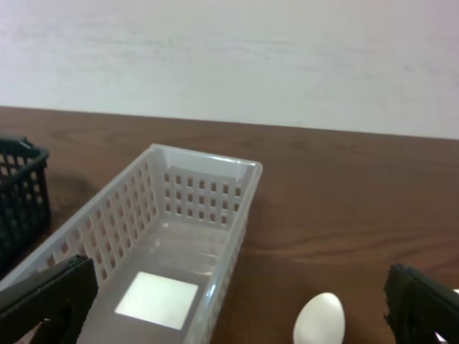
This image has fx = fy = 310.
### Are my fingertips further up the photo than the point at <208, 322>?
Yes.

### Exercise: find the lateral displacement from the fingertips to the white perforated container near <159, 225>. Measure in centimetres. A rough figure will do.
Left 9 cm.

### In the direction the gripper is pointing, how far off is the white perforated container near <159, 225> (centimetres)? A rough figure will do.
Roughly 23 cm.

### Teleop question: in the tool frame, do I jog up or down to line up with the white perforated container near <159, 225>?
Down.

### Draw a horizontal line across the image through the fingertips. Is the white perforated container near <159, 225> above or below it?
Above.

